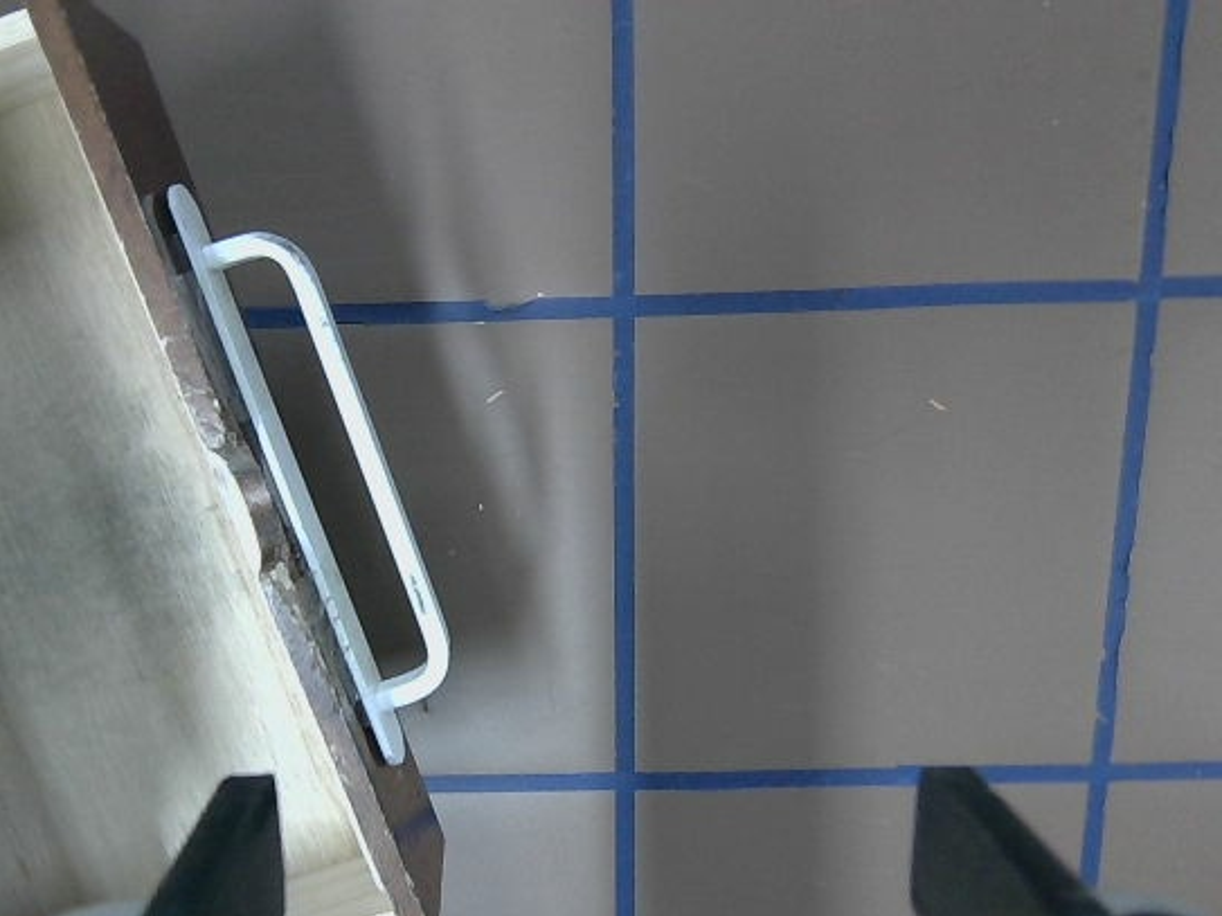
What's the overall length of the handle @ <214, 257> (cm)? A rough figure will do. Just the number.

16

